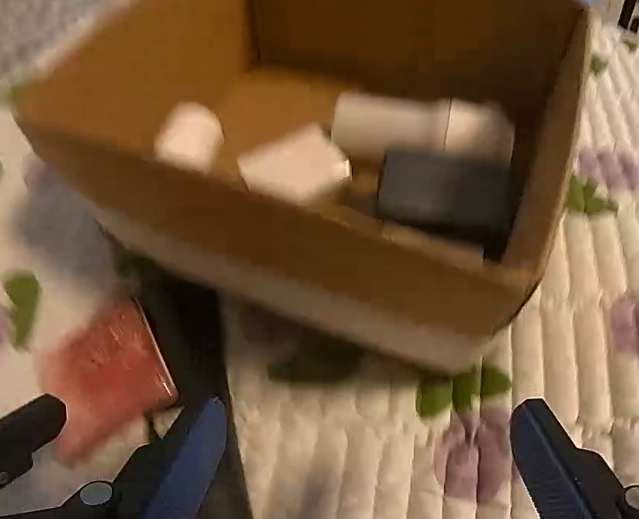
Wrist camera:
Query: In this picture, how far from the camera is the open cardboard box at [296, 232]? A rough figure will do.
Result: 13 centimeters
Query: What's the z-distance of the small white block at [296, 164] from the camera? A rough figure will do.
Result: 24 centimeters
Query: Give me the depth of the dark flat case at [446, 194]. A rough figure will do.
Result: 21 centimeters
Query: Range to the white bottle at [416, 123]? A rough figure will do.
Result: 23 centimeters
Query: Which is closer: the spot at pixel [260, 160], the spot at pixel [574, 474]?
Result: The spot at pixel [574, 474]
